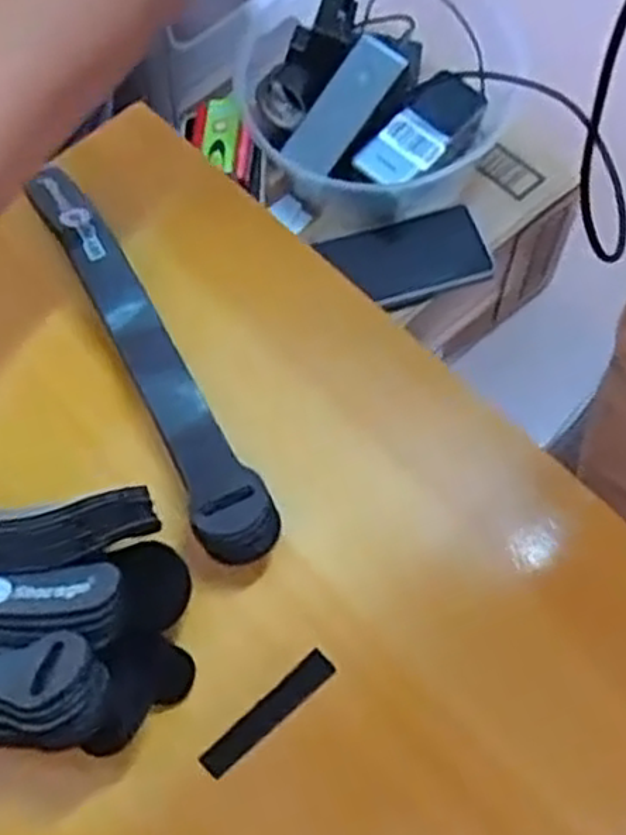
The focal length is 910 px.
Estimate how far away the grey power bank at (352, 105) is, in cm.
76.5
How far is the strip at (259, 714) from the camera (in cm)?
31.1
